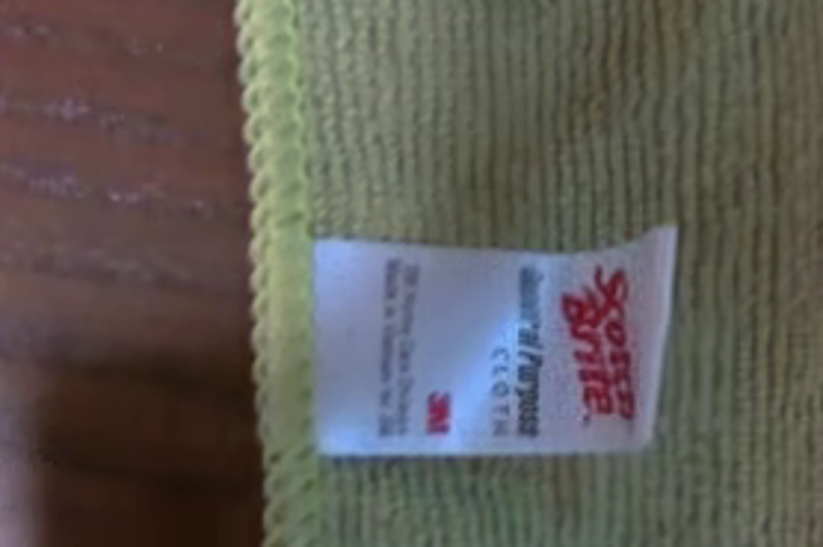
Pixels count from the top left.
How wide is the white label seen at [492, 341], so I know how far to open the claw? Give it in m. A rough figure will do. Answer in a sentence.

The width of the white label seen at [492, 341] is 0.02 m.

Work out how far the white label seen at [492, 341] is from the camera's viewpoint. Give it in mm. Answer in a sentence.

Looking through the camera, the white label seen at [492, 341] is about 97 mm away.

